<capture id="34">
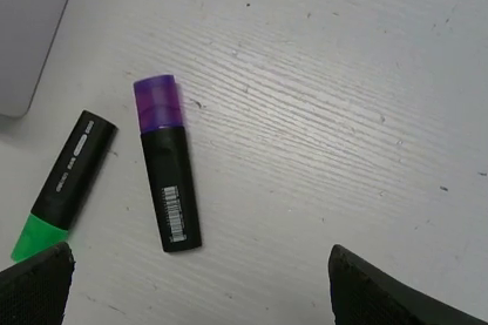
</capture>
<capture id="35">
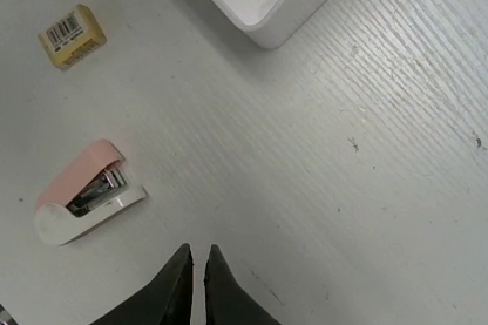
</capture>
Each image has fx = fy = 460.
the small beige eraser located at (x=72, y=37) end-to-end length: 3 centimeters.
